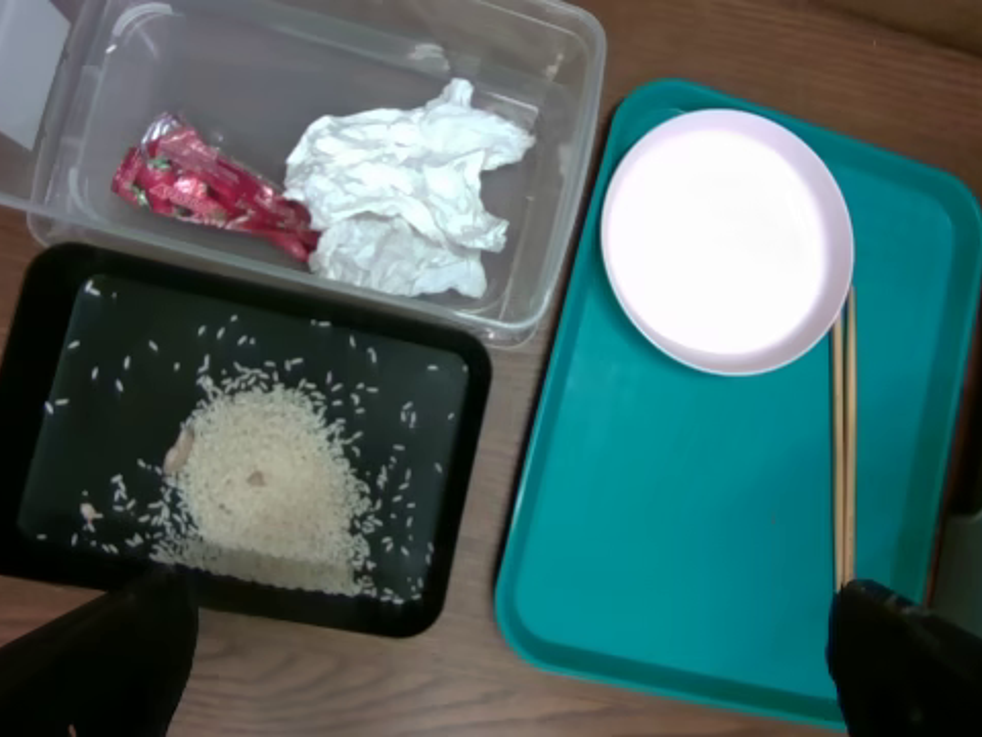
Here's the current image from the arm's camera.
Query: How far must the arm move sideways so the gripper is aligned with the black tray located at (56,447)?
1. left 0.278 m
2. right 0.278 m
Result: 1
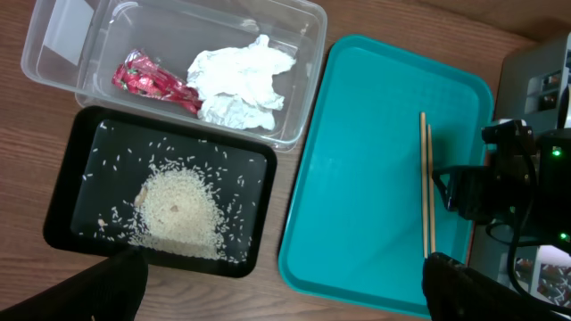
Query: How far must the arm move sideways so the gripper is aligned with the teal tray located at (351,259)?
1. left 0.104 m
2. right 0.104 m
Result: 2
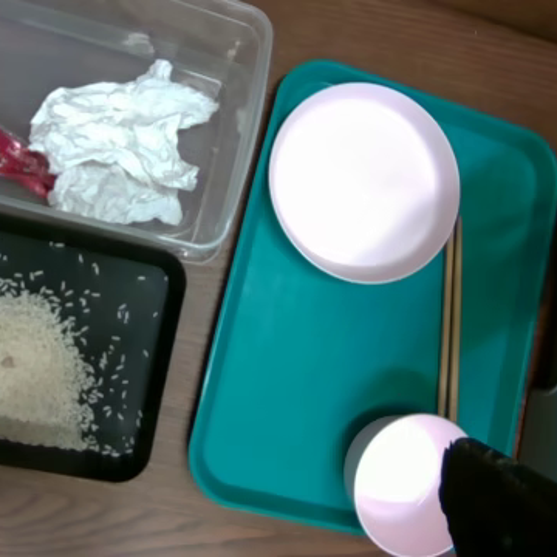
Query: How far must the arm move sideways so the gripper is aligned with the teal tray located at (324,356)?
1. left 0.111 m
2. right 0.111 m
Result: 2
